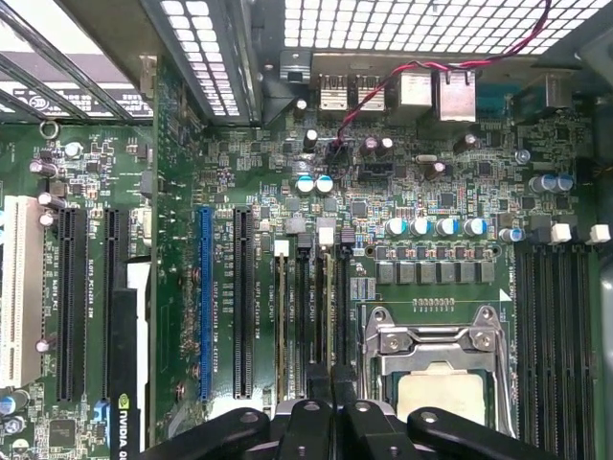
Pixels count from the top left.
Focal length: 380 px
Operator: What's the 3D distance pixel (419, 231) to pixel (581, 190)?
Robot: 3.8 inches.
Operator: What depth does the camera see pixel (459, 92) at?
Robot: 6.6 inches.
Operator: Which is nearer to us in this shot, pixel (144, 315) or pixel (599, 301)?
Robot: Pixel (144, 315).
